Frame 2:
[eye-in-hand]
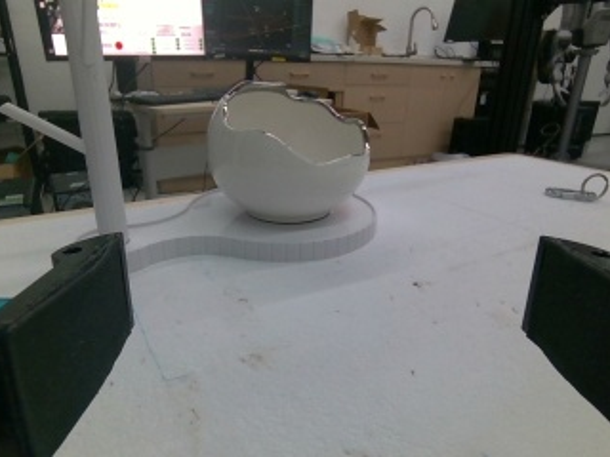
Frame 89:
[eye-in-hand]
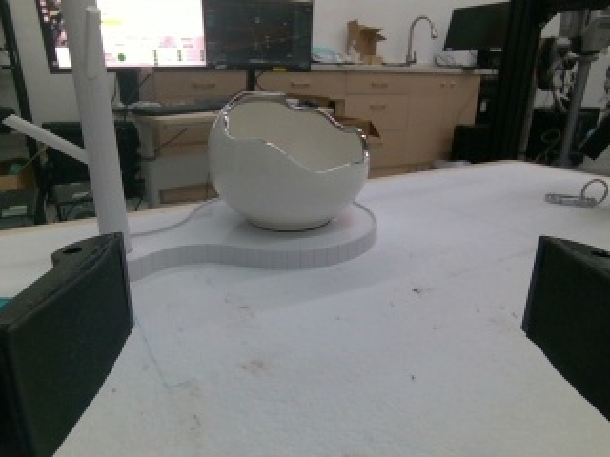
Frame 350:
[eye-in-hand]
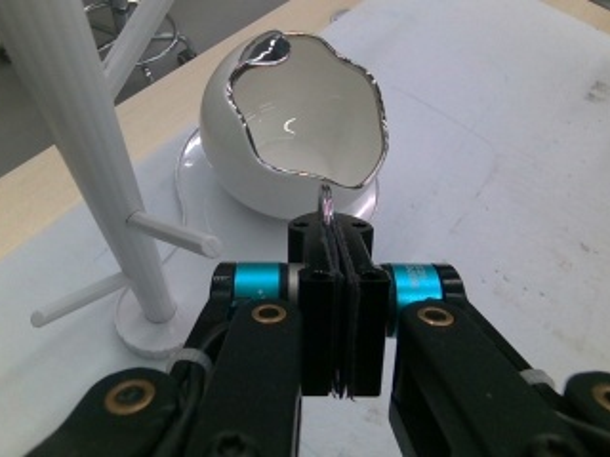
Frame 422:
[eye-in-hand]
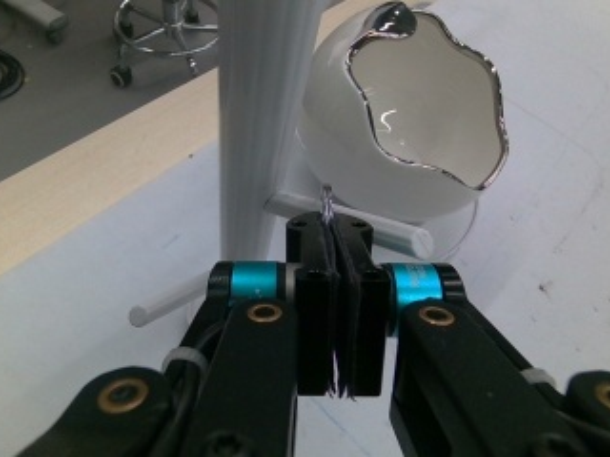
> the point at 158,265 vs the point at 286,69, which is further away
point at 158,265
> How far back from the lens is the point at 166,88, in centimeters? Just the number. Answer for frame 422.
119.0
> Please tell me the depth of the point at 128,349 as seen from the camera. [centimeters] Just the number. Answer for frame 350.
25.9
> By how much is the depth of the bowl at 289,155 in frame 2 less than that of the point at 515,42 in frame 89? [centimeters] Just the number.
108.6
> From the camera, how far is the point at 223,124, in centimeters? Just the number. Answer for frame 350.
24.5
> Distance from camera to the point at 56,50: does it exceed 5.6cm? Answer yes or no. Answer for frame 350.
Yes.
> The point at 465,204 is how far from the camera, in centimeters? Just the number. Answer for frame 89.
47.2
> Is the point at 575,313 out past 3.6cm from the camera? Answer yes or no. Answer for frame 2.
Yes.
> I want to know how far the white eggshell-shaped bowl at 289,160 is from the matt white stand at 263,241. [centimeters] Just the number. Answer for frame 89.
6.7
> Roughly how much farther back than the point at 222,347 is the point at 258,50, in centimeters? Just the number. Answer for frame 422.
2.1
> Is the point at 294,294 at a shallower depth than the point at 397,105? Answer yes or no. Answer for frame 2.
Yes.
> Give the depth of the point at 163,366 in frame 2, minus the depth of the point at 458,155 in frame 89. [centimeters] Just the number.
-309.3
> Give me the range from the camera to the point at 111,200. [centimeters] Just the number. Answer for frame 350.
14.7
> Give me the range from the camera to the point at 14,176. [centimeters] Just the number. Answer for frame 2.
195.5
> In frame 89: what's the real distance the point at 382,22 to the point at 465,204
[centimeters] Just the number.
297.6
